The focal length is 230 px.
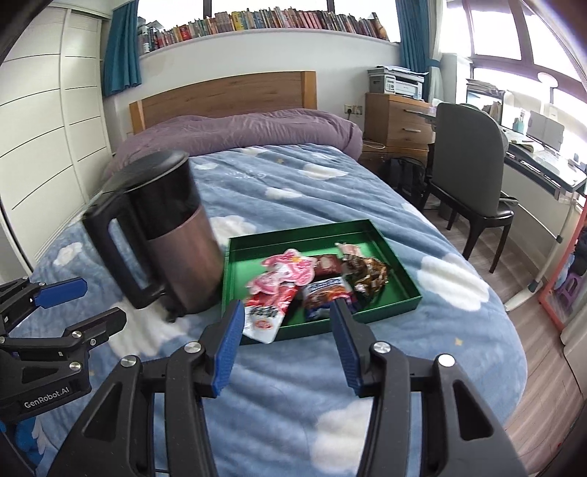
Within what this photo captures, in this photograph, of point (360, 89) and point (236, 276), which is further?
point (360, 89)

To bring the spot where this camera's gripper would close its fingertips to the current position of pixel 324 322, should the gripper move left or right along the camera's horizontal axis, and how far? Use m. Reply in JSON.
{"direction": "right", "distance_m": 0.049}

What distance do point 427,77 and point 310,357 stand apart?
218.8 cm

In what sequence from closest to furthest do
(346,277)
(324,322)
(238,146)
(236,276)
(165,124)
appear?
(324,322) < (346,277) < (236,276) < (238,146) < (165,124)

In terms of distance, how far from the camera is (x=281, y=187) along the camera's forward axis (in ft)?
2.240

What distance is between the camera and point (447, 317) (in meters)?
0.278

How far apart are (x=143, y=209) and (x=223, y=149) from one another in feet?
3.362

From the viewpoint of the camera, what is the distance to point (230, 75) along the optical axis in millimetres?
1355

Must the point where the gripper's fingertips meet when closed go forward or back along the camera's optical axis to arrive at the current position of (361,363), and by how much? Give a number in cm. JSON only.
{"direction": "back", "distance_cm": 6.1}

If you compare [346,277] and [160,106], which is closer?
[346,277]

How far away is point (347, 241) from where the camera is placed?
451mm

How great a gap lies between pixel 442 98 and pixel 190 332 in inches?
91.33

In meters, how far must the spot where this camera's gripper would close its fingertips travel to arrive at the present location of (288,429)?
0.180

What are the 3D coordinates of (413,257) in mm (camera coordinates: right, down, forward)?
(246, 23, 391)

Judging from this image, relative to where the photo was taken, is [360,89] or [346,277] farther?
[360,89]

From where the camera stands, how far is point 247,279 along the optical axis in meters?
0.392

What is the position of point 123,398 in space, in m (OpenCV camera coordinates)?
(-0.051, 0.047, 0.044)

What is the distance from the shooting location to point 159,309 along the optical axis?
0.332m

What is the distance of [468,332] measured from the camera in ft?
0.812

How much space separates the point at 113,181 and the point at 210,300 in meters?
0.235

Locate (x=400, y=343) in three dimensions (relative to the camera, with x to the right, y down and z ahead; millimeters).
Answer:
(156, 134, 263)

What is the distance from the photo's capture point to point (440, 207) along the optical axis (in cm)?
143.7

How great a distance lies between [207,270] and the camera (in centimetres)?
32.8

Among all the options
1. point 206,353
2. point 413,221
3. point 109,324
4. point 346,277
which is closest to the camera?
point 206,353

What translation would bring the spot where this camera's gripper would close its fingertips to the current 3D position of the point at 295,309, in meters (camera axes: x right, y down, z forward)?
(0.013, 0.060, 0.205)

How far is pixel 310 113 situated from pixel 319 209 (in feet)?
3.310

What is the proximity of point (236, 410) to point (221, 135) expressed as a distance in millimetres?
1234
